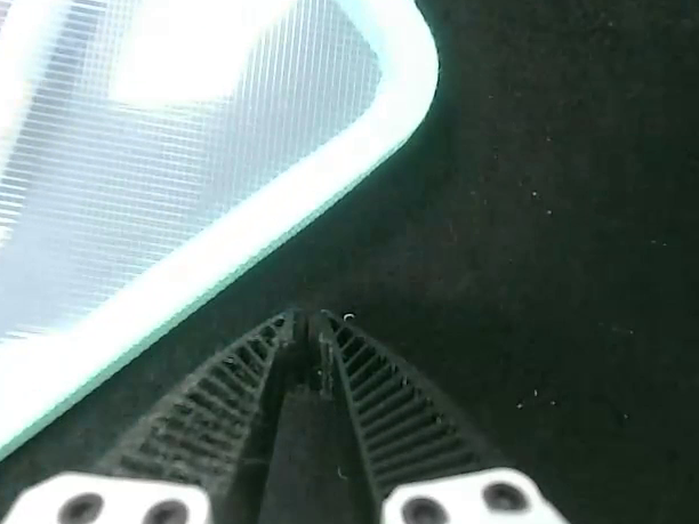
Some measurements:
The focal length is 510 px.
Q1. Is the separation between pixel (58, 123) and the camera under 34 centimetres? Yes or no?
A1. yes

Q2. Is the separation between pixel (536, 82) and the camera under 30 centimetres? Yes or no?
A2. yes

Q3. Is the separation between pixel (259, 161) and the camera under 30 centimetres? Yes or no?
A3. yes

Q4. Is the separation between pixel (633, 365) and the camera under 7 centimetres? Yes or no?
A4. no

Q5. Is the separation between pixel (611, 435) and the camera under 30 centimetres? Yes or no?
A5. yes

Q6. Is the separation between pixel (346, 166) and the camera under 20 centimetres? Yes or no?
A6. yes

